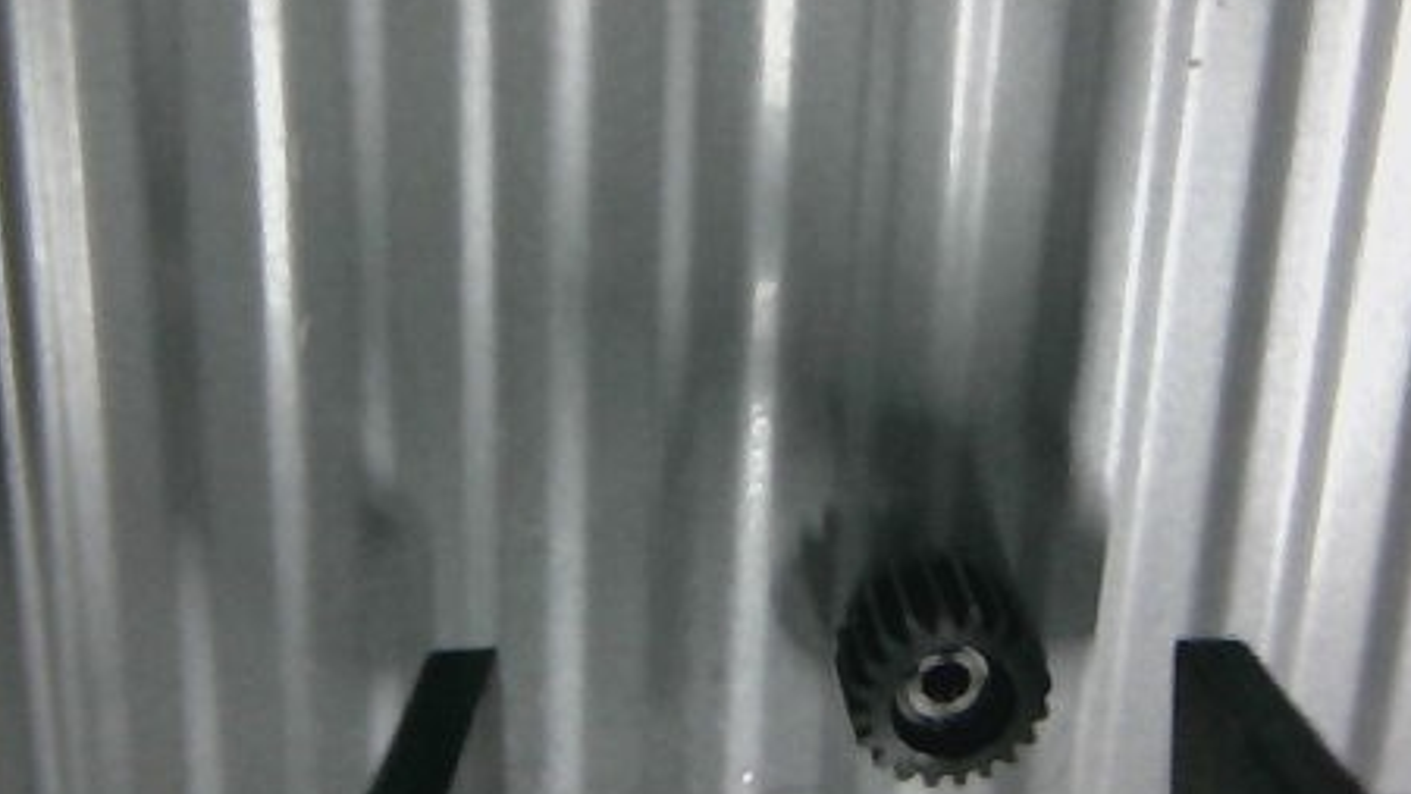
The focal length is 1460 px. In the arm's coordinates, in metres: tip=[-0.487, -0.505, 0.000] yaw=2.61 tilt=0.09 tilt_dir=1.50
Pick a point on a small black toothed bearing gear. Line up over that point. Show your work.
Small black toothed bearing gear: pixel (945, 676)
Spot straight below the gripper: (831, 707)
Offset right in the image ≈ 0.012 m
Offset up in the image ≈ 0.006 m
Image right, in the arm's axes = (cos(yaw), sin(yaw)) = (cos(2.61), sin(2.61)) = (-0.862, 0.507)
Image up, in the arm's axes = (-sin(yaw), cos(yaw)) = (-0.507, -0.862)
Move = offset right · image right + offset up · image up = 0.012 · (-0.862, 0.507) + 0.006 · (-0.507, -0.862) = (-0.013, 0.001) m
Goal = tip + move = (-0.487, -0.505) + (-0.013, 0.001) = (-0.500, -0.504) m
Distance to move = √((-0.013)² + 0.001²) = 0.013 m
Lined up before moving (within 0.02 m)? 0.013 < 0.02, so yes
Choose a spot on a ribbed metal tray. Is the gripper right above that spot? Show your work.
Ribbed metal tray: pixel (518, 73)
Spot straight below the gripper: (831, 707)
Offset right in the image ≈ -0.030 m
Offset up in the image ≈ 0.071 m
Image right, in the arm's axes = (cos(yaw), sin(yaw)) = (cos(2.61), sin(2.61)) = (-0.862, 0.507)
Image up, in the arm's axes = (-sin(yaw), cos(yaw)) = (-0.507, -0.862)
Move = offset right · image right + offset up · image up = -0.030 · (-0.862, 0.507) + 0.071 · (-0.507, -0.862) = (-0.010, -0.076) m
Goal = tip + move = (-0.487, -0.505) + (-0.010, -0.076) = (-0.497, -0.581) m
Distance to move = √((-0.010)² + (-0.076)²) = 0.077 m
Lined up (within 0.02 m)? 0.077 ≥ 0.02, so no
